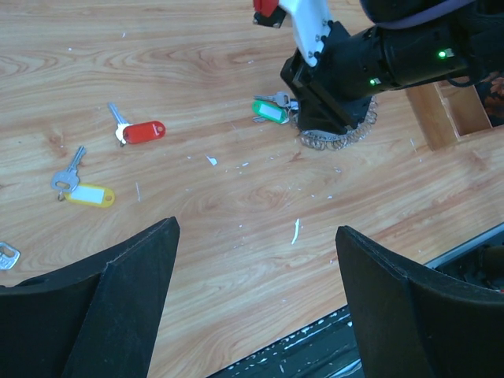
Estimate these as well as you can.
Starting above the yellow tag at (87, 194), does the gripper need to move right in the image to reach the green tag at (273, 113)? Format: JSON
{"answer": "yes"}

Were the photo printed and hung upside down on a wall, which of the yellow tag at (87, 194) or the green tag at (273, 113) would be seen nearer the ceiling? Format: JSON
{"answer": "the yellow tag"}

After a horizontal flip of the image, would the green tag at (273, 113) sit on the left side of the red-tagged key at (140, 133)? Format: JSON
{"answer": "yes"}

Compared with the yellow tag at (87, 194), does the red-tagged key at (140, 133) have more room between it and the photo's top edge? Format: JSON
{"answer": "no"}

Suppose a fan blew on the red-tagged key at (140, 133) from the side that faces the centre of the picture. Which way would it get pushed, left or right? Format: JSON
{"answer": "left"}

